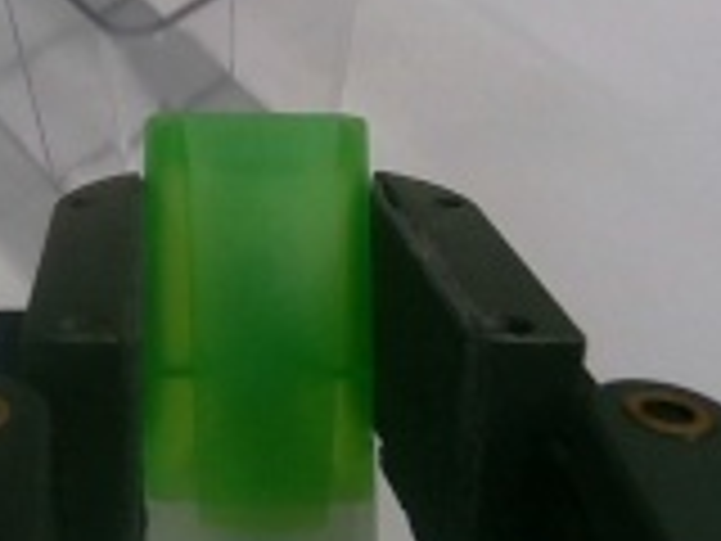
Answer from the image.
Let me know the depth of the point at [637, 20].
29.1 cm
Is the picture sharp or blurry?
Somewhat blurry and grainy.
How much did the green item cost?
Can't tell from the photo.
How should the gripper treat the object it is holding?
Grip it gently but firmly, without crushing it.
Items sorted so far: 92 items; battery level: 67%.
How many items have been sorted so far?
92 items
